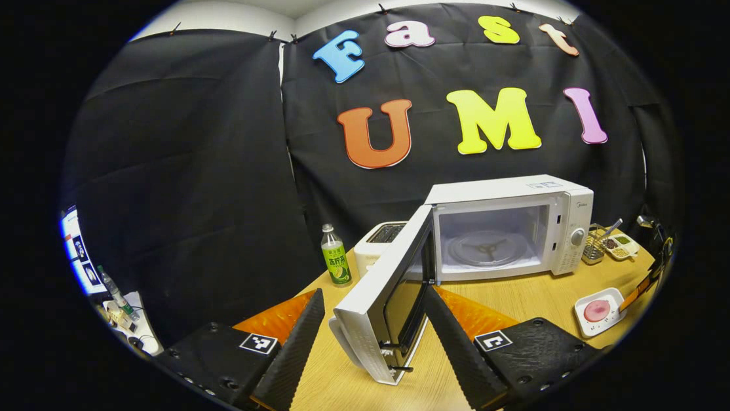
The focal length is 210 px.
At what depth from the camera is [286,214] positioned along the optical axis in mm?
804

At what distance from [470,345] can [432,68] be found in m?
0.912

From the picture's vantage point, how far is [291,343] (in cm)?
7.7

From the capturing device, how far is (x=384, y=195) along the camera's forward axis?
791 millimetres

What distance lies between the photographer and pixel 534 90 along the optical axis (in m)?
0.493

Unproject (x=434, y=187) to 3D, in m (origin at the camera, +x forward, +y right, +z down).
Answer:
(0.614, 0.213, -0.061)

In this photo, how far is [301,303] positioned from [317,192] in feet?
2.477

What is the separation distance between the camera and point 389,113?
728mm

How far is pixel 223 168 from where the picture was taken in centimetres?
64.3

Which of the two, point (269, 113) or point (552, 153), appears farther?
point (269, 113)

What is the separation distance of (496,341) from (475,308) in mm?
44

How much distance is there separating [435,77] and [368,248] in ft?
2.451

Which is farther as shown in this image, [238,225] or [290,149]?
[290,149]

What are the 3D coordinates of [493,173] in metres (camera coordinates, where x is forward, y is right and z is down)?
(0.659, 0.473, -0.134)

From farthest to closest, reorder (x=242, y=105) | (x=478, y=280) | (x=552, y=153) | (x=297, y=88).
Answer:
(x=297, y=88) → (x=242, y=105) → (x=552, y=153) → (x=478, y=280)

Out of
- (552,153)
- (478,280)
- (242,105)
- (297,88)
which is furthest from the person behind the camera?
(297,88)

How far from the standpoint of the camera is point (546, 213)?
0.337 meters

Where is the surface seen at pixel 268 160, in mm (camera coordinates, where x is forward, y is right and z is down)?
(748, -381, -199)

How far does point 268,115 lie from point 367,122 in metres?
0.417

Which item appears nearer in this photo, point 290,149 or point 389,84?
point 389,84

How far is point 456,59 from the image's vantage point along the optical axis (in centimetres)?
58.1

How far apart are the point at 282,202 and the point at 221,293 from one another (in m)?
0.517

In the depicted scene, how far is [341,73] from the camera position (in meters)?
0.734
